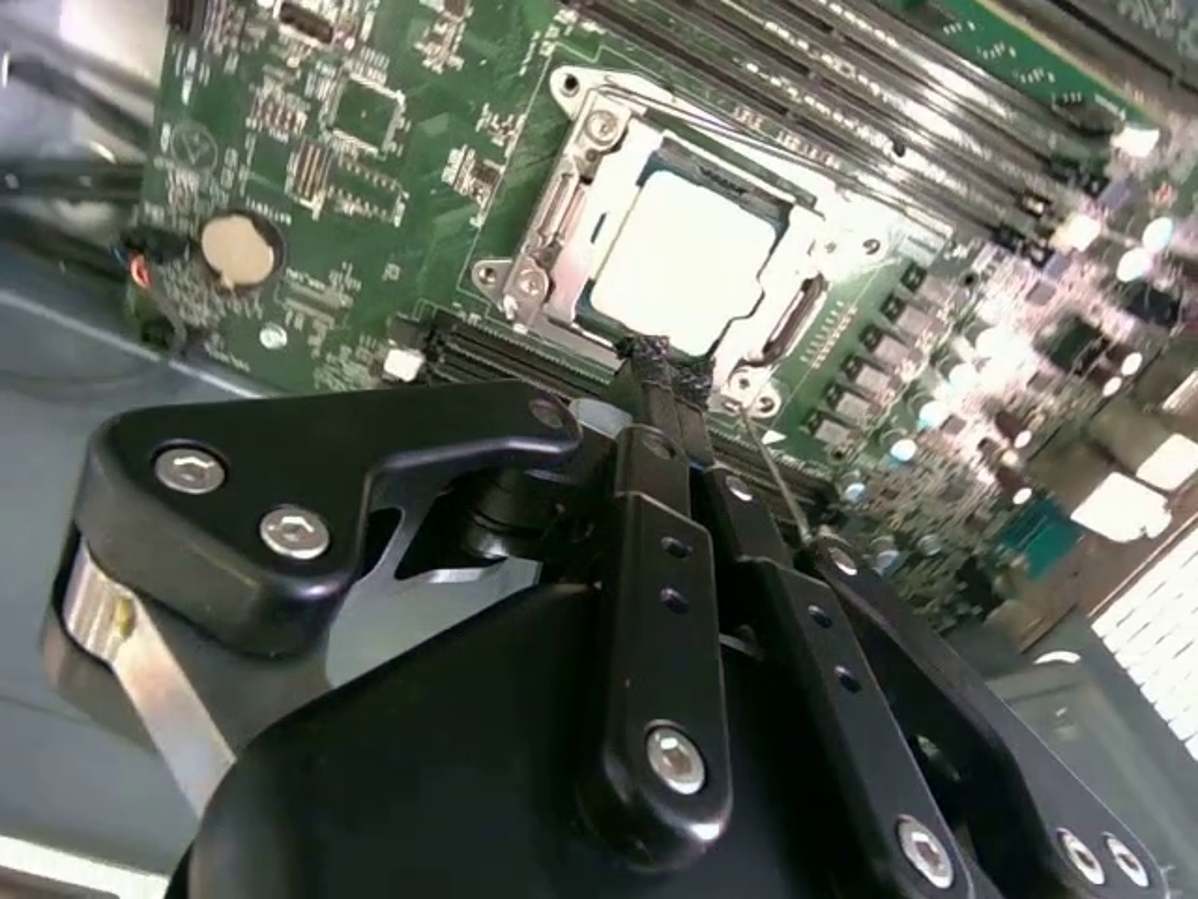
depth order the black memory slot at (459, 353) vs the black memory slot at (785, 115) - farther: black memory slot at (459, 353)
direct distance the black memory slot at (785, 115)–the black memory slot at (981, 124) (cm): 5.1
